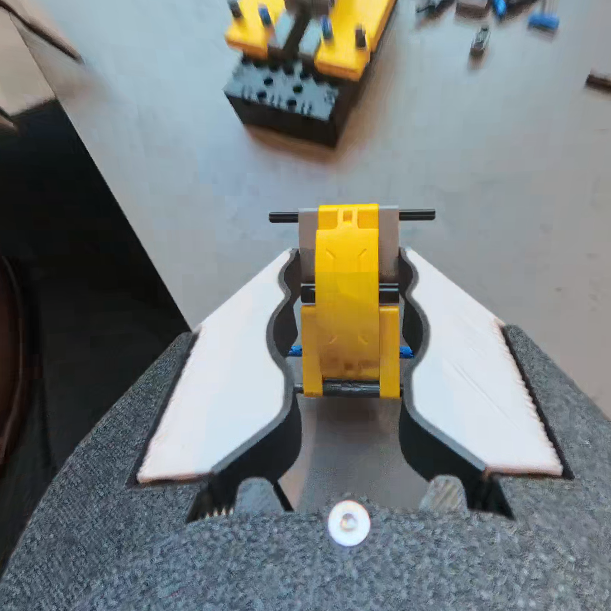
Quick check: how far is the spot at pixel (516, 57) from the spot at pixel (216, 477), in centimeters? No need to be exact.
About 24 centimeters apart.
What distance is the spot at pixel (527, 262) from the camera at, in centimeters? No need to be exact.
16 centimeters, roughly.
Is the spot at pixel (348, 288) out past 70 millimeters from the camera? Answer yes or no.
Yes.
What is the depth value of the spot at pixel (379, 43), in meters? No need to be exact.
It's roughly 0.20 meters from the lens.
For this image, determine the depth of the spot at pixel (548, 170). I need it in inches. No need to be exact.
6 inches.
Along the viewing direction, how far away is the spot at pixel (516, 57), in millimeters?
Roughly 177 millimeters.
